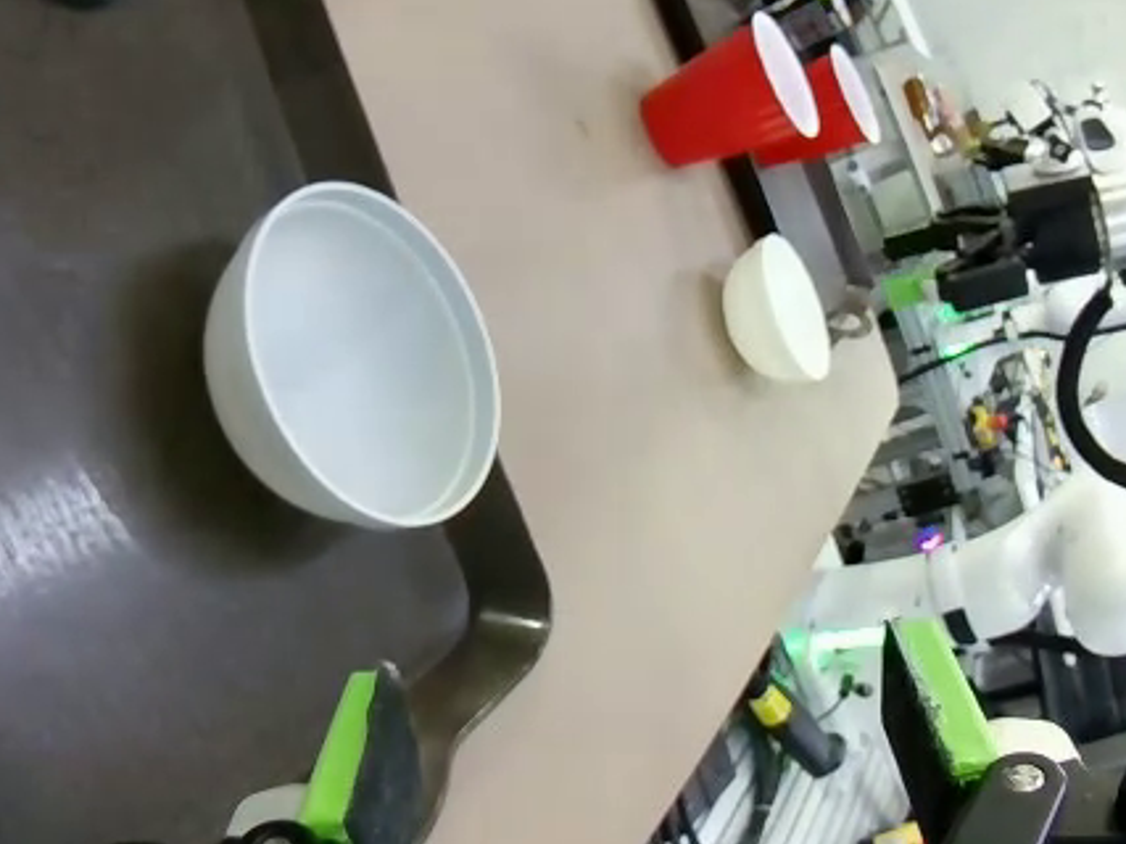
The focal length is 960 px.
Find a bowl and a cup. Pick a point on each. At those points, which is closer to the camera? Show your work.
Bowl: at (346, 344), depth ≈ 33.6 cm
Cup: at (739, 98), depth ≈ 64.8 cm
Depths: 33.6 < 64.8
Answer: bowl
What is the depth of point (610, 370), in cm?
53.2
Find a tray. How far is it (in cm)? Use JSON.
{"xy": [54, 634], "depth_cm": 21.4}
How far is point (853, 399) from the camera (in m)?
0.966
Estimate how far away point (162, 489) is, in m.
0.262
